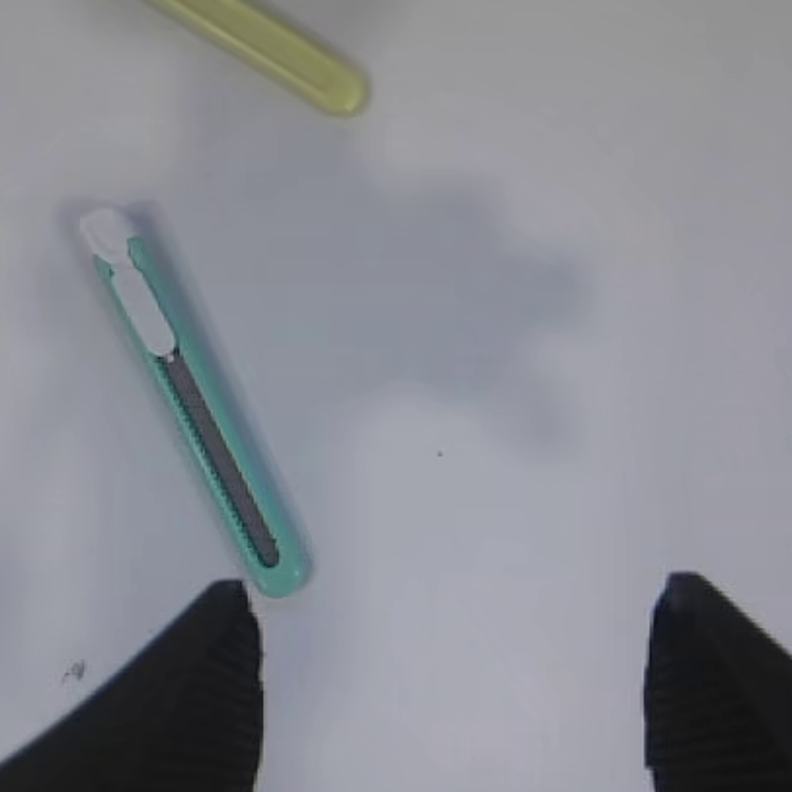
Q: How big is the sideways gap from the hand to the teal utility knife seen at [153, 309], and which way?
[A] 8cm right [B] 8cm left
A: B
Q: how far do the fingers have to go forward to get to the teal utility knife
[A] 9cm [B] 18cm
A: B
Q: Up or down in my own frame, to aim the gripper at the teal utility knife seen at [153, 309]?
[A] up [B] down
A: B
